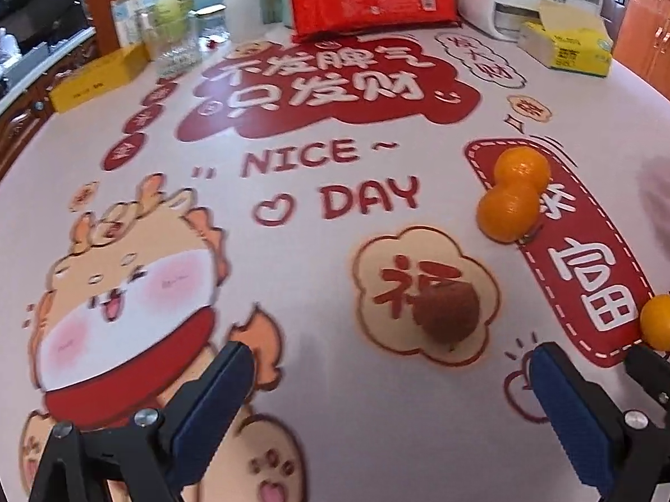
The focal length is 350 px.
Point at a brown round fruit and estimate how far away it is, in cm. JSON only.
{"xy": [446, 308], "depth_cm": 15.1}
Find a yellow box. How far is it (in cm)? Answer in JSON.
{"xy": [568, 38], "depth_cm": 40.0}
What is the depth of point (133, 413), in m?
0.13
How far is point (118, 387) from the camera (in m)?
0.14
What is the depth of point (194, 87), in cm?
35.2
